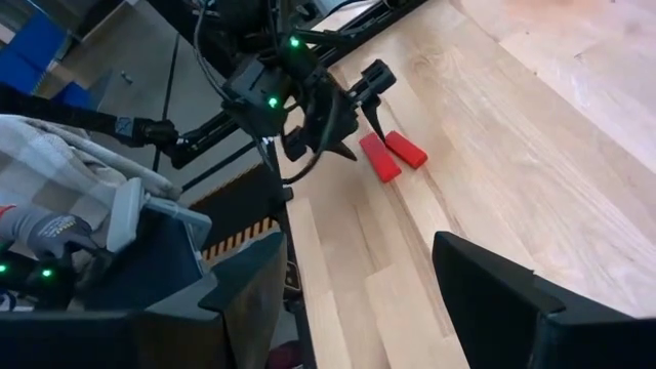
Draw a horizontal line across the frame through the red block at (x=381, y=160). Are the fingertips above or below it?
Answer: Below.
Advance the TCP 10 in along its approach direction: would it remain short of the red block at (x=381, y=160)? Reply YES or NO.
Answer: YES.
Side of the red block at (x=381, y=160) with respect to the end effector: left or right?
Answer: right
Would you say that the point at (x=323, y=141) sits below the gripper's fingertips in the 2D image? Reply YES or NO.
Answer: NO.
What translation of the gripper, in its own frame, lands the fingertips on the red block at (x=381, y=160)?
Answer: Right 2.6 in; down 3.2 in; forward 15.0 in.
